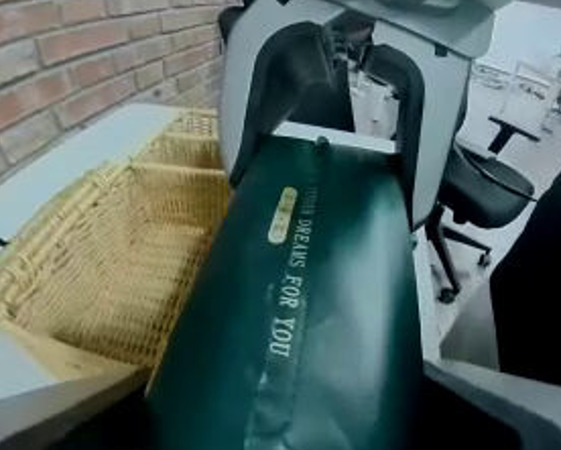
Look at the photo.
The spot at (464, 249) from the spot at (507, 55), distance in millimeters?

About 3756 mm.

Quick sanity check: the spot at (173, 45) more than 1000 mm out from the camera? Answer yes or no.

No.

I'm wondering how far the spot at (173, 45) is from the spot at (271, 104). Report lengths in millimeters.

About 746 mm.

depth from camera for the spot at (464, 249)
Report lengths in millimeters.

About 1430 mm.

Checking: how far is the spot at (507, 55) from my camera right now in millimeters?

About 3287 mm.

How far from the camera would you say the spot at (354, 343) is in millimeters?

About 84 mm.

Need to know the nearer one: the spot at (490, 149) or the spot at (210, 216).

The spot at (210, 216).

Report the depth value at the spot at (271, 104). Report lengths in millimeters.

About 168 mm.

